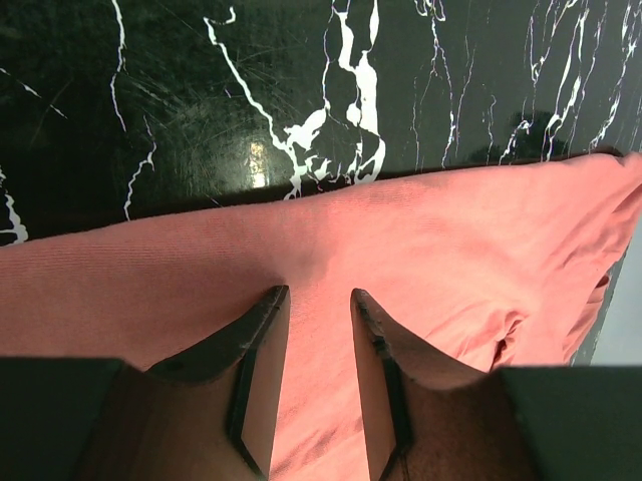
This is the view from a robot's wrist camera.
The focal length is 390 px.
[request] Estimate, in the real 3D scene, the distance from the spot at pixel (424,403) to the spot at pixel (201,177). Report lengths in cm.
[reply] Approximately 9.7 centimetres
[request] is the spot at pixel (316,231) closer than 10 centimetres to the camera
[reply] No
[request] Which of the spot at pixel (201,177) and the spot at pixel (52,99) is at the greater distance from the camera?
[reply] The spot at pixel (201,177)
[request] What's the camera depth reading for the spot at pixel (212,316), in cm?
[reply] Approximately 12.9 centimetres
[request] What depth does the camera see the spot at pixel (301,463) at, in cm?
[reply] Approximately 18.3 centimetres
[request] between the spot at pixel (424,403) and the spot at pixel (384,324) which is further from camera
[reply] The spot at pixel (384,324)
